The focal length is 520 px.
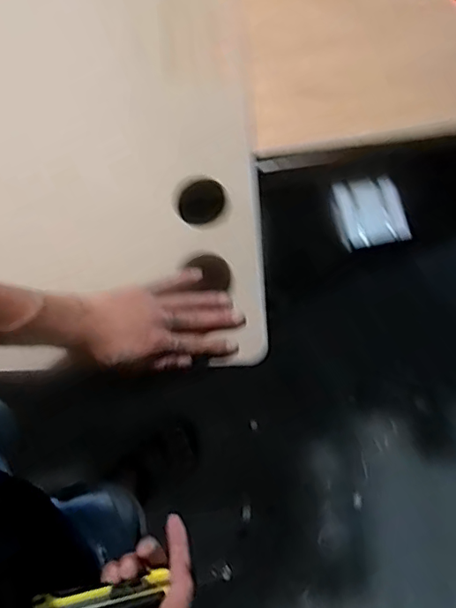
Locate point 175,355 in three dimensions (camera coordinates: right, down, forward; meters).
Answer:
(-0.057, 0.049, 0.557)

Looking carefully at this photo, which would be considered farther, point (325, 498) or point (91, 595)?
point (325, 498)

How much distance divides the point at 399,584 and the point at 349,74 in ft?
4.01

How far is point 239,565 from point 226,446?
0.27m

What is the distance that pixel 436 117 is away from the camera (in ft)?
2.16

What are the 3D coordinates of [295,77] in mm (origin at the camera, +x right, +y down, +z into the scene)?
(88, -303, 661)

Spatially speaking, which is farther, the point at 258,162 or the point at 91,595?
the point at 258,162

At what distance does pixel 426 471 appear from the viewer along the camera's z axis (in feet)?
4.73

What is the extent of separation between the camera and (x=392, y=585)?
1.38 meters

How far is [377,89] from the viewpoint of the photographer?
2.192 ft

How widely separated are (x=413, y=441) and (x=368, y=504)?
0.646ft

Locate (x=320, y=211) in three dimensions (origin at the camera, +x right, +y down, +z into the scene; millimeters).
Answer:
(243, -255, 1376)

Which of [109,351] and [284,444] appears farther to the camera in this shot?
[284,444]

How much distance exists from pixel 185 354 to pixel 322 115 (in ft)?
1.15

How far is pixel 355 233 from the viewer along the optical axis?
0.70 m

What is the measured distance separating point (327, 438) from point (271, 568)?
336 mm

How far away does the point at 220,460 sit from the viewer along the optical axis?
4.477ft

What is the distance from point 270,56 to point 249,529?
44.05 inches

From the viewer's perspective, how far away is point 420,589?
1372 mm

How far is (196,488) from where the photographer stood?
4.434 feet

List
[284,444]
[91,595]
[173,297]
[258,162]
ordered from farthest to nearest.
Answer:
[284,444] → [258,162] → [173,297] → [91,595]

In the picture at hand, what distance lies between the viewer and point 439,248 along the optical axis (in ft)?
5.21

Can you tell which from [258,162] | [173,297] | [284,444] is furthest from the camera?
[284,444]
